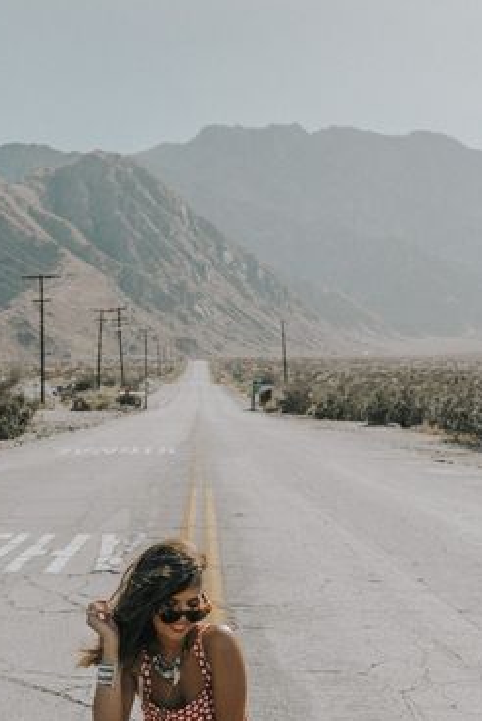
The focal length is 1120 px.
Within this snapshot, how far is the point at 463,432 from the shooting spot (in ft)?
117

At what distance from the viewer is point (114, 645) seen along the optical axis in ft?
11.9

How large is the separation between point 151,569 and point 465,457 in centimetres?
2437

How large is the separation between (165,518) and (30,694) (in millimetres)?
8019

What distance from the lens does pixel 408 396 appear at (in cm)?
4637

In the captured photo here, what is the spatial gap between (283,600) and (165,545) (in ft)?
17.4

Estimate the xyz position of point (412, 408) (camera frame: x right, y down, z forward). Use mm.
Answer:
(6822, 1950, 45042)

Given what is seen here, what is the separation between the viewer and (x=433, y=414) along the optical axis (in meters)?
43.1

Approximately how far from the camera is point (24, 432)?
38.1 m

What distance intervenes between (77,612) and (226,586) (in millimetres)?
1540

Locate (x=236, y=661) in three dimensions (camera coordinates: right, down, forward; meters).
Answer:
(-0.02, 1.00, 3.67)

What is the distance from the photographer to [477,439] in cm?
3358

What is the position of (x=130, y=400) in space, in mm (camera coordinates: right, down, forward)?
(-6842, 2506, 69048)

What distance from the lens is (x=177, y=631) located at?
11.9 feet

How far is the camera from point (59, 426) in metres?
44.6

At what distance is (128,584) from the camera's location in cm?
365
